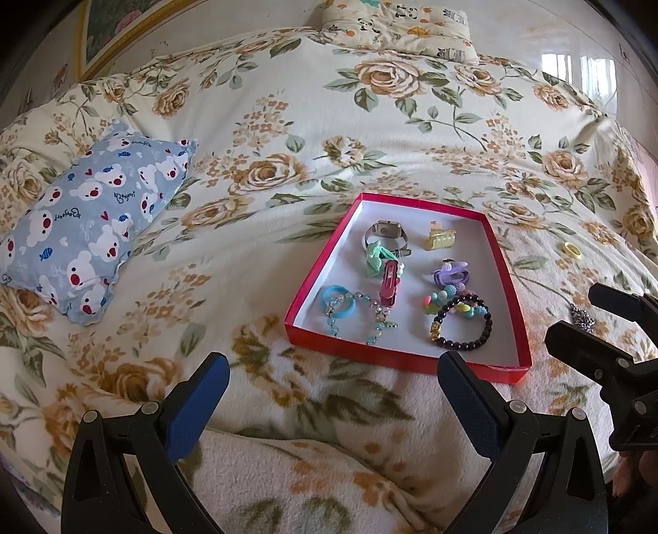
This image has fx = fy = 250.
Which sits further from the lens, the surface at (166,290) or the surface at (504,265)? The surface at (166,290).
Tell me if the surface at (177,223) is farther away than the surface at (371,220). Yep.
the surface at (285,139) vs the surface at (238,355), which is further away The surface at (285,139).
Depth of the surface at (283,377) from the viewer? About 0.227 meters.
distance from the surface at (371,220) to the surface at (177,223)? About 0.455 meters.
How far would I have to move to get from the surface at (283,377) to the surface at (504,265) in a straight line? About 0.293 meters.
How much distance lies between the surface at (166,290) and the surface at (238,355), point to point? About 0.208 meters.
